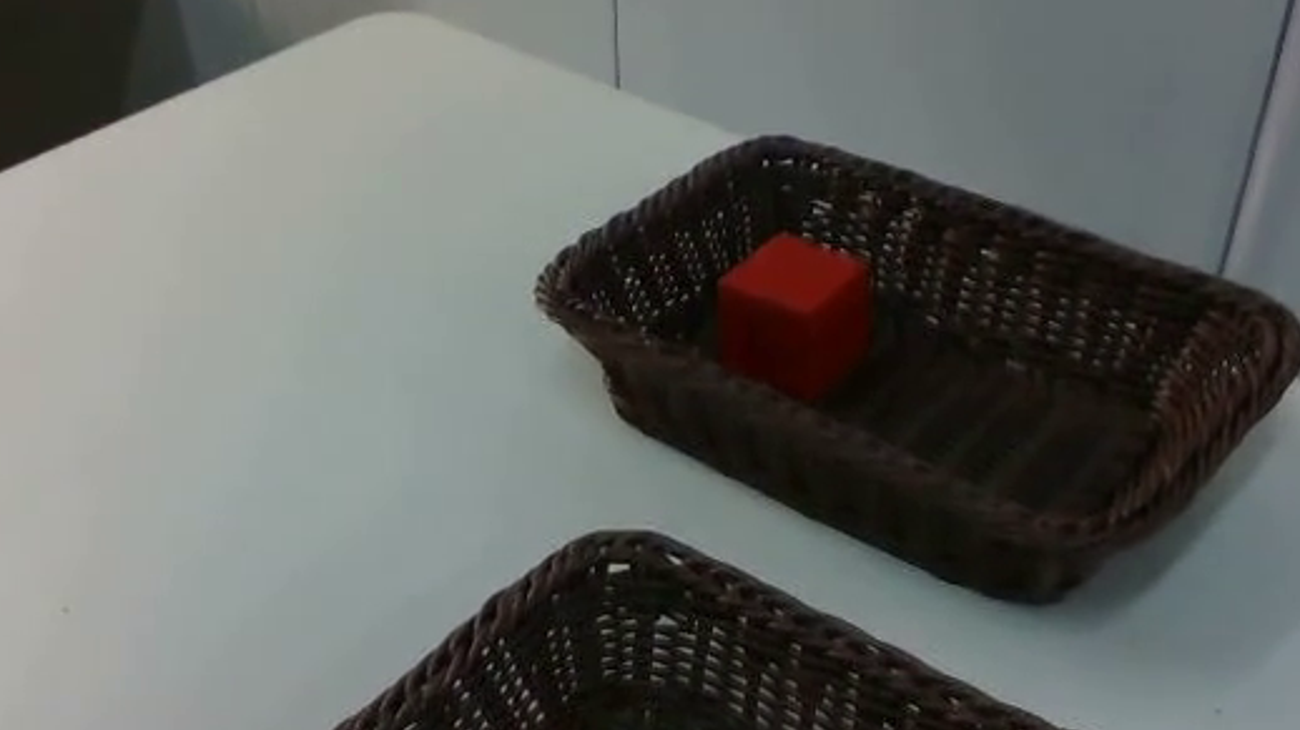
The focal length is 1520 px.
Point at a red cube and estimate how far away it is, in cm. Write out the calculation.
Pixel: (794, 302)
Opposite edges: (719, 290), (866, 341)
Span in pixels = √((866 - 719)² + (341 - 290)²) = 156 px
True span ≈ 7.2 cm
Depth = focal length · true span / span in pixels = 1520 · 7.2 / 156 = 70.2 cm
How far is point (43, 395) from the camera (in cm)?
74.8
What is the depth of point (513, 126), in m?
0.942
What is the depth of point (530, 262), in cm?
82.6
